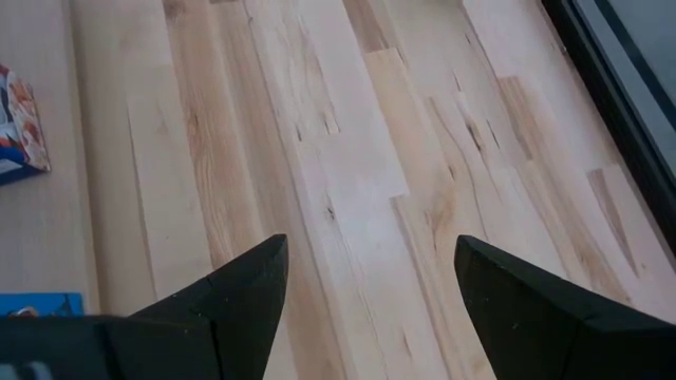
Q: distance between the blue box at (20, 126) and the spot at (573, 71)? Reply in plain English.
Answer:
Roughly 48.8 centimeters in a straight line.
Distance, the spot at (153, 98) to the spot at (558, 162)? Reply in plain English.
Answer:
About 38.5 centimeters apart.
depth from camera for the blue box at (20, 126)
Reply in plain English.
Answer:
Roughly 21.6 centimeters from the viewpoint.
